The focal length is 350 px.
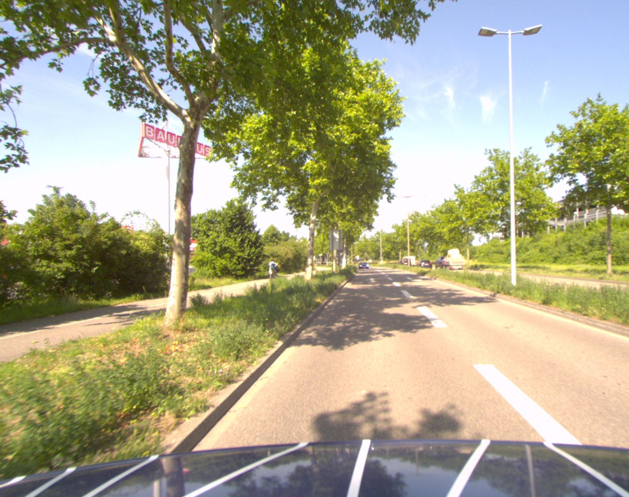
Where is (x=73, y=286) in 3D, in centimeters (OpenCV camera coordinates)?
(-851, 142, 1428)

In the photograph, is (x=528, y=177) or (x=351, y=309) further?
(x=528, y=177)

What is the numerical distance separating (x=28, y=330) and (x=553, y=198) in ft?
118

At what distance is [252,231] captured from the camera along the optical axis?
101ft

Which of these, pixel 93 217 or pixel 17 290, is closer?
pixel 17 290

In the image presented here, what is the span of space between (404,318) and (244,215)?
74.4ft

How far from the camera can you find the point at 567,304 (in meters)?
8.39

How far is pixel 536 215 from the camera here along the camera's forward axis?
30.2 meters

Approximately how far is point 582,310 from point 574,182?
758 inches

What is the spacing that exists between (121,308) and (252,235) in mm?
16428

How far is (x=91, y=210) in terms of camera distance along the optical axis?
16163mm

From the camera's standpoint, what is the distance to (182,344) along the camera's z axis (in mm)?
6725

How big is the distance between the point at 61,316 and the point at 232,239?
17961 mm

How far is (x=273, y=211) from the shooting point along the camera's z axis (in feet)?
83.0

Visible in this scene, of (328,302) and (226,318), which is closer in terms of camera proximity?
(226,318)

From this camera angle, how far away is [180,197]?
688 centimetres

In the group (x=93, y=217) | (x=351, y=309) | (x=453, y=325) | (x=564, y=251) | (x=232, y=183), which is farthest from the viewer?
(x=564, y=251)

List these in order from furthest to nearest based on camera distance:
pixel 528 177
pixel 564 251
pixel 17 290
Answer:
pixel 564 251, pixel 528 177, pixel 17 290

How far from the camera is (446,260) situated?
4560 cm

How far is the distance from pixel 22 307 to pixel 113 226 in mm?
4129

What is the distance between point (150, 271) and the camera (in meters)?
17.9

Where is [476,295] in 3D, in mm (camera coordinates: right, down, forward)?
(6835, 1953, 13726)

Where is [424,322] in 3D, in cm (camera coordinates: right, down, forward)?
(281, 186, 847)
